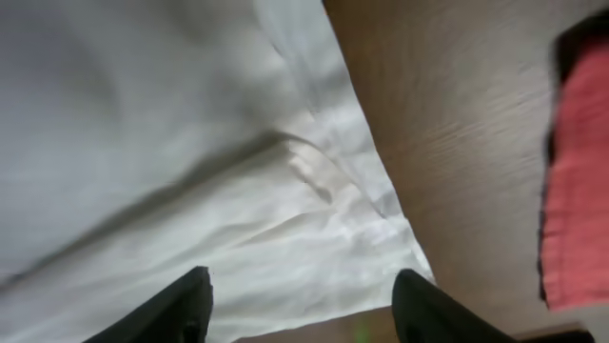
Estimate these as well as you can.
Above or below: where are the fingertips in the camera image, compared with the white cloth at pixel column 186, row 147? Below.
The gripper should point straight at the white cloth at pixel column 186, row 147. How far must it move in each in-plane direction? 5.5 cm left, 2.0 cm up.
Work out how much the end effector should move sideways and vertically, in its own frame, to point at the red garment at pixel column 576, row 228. 15.4 cm right, 3.0 cm down.
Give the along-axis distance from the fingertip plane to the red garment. 7.2 cm.
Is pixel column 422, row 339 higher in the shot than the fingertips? No.
